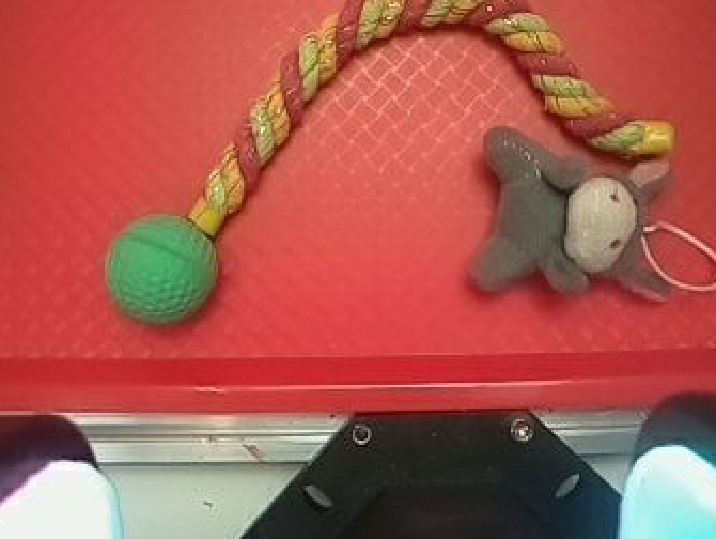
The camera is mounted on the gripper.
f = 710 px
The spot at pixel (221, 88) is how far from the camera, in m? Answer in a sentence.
The spot at pixel (221, 88) has a depth from the camera of 0.300 metres.
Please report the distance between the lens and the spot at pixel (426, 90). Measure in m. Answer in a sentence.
The range from the camera to the spot at pixel (426, 90) is 0.299 metres.
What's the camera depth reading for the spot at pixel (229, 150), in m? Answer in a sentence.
The camera is separated from the spot at pixel (229, 150) by 0.287 metres.
